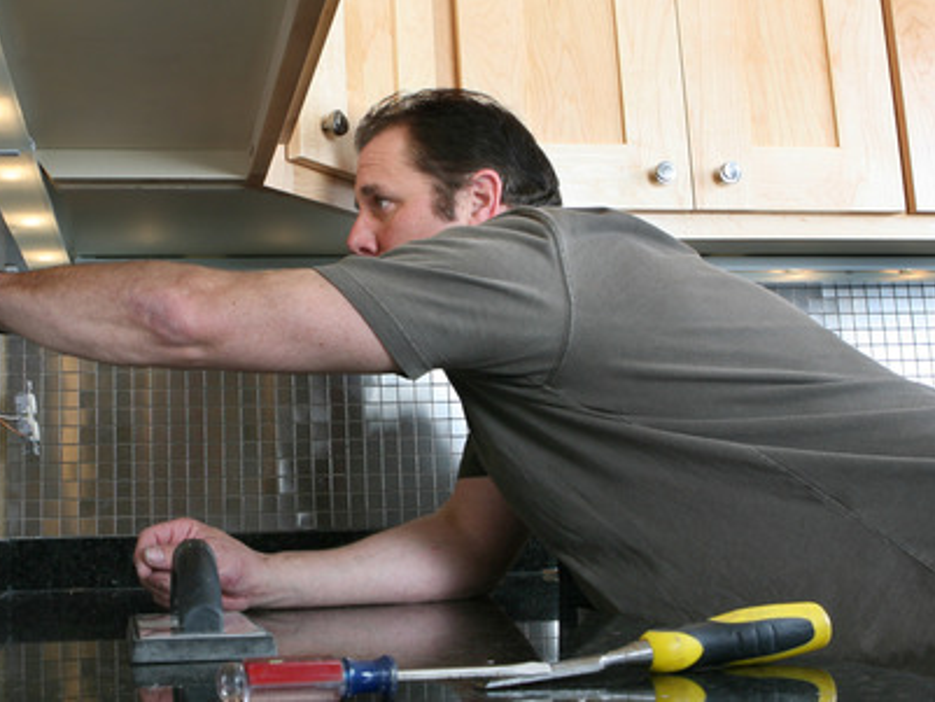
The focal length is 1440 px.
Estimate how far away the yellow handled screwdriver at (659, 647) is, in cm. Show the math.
Opposite edges: (491, 680), (831, 636)
Real span across the line of sight ≈ 19.5 cm
Span in the image = sqrt((831 - 491)^2 + (680 - 636)^2) = 343 px
Depth = focal length * real span / span in the image = 1440 * 19.5 / 343 = 81.9 cm
